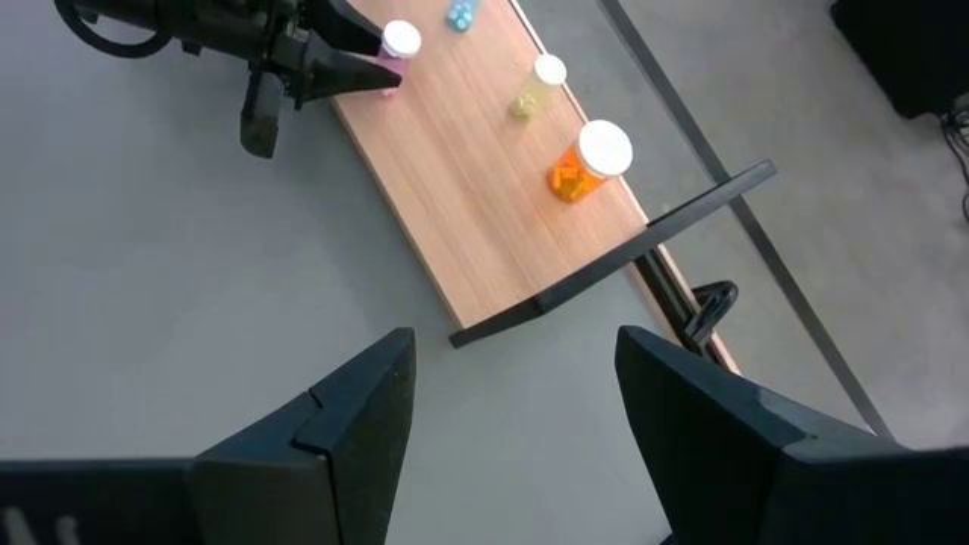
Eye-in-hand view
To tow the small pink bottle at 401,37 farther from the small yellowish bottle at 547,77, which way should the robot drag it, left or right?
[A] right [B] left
[B] left
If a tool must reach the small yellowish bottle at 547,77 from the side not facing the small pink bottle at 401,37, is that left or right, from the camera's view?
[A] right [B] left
[A] right
